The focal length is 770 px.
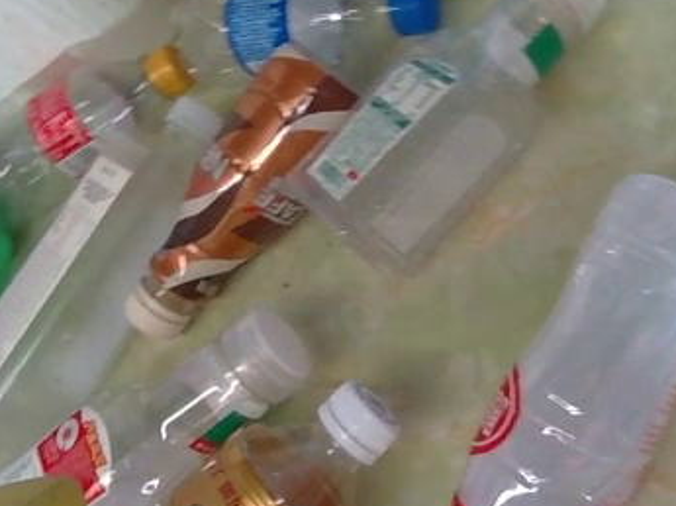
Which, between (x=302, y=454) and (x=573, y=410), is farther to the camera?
(x=302, y=454)

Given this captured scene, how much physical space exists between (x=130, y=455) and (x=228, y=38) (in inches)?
8.81

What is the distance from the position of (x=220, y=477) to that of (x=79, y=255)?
0.165 metres

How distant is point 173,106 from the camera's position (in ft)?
1.590

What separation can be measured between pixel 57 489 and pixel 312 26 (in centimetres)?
34.2

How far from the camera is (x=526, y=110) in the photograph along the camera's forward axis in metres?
0.339

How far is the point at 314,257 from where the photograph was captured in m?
0.397

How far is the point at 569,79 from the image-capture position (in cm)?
35.3

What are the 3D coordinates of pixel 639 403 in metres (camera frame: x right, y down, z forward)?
(0.098, 0.049, 0.240)

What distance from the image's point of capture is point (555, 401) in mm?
245

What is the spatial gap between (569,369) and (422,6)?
21.8 cm

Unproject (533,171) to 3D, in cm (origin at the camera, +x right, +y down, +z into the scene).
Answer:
(9.1, -3.8, 34.5)

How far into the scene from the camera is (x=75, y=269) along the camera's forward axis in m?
0.409

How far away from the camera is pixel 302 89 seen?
0.362 meters

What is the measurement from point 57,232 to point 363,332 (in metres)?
0.176

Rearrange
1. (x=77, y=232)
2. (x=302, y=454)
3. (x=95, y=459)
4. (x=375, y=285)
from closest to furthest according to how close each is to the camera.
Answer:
(x=302, y=454), (x=95, y=459), (x=375, y=285), (x=77, y=232)

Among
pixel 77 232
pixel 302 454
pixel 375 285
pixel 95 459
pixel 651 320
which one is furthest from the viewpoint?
pixel 77 232

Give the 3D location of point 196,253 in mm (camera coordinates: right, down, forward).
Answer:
(-69, 0, 391)

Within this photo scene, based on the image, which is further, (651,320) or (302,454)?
(302,454)

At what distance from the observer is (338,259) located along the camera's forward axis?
38.8 centimetres

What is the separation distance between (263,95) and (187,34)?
0.345ft

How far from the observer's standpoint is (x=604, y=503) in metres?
0.249

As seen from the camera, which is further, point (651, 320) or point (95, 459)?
point (95, 459)
